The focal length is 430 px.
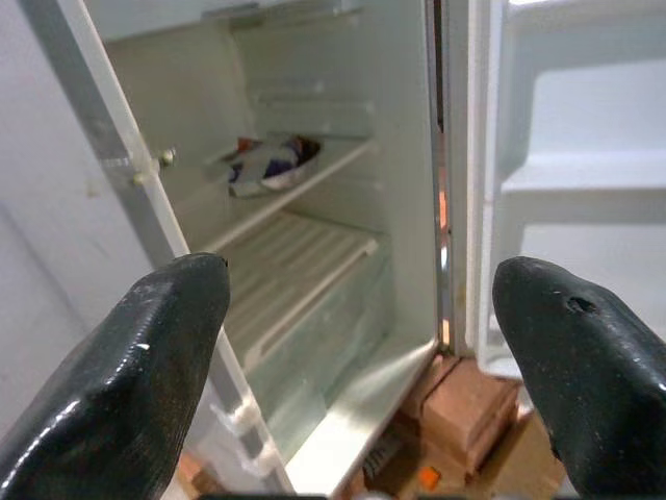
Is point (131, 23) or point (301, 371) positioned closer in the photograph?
point (131, 23)

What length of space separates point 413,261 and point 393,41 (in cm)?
36.9

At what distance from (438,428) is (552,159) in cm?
54.0

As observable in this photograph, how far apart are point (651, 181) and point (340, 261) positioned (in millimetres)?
417

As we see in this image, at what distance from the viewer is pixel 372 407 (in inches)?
29.46

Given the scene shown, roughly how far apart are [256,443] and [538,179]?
0.456m

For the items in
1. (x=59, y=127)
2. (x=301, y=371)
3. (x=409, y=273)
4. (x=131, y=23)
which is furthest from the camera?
(x=409, y=273)

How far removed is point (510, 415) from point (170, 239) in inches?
31.86

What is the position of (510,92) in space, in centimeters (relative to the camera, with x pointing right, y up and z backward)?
(21.3, 19.7, -51.8)

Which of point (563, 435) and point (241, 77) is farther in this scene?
point (241, 77)

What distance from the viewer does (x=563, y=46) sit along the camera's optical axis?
0.480 meters

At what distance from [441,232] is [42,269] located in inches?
24.59

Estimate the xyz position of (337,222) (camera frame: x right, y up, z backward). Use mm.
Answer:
(0, 57, -818)

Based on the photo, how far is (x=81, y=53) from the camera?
0.237 metres

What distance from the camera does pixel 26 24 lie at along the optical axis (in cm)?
22.1

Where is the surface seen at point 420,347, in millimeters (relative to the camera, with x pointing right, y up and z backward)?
(167, -190, -849)

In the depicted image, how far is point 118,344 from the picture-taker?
62 mm

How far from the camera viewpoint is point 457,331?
79.8 centimetres

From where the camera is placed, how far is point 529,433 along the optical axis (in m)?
0.863

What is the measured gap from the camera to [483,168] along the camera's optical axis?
51.5 centimetres

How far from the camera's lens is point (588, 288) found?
74 mm

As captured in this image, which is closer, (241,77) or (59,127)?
(59,127)

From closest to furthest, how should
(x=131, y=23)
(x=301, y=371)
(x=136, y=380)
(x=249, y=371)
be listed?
1. (x=136, y=380)
2. (x=131, y=23)
3. (x=249, y=371)
4. (x=301, y=371)
